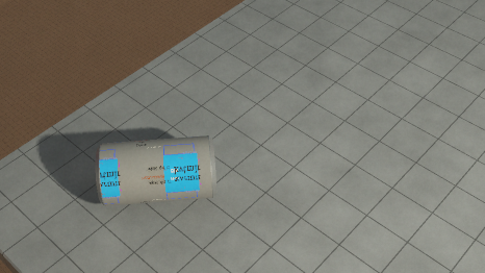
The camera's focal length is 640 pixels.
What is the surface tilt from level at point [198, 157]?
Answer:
23°
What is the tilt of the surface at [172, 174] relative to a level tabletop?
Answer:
49°
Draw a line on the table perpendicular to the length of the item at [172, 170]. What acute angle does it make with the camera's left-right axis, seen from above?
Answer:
84°
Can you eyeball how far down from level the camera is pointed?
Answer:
47°
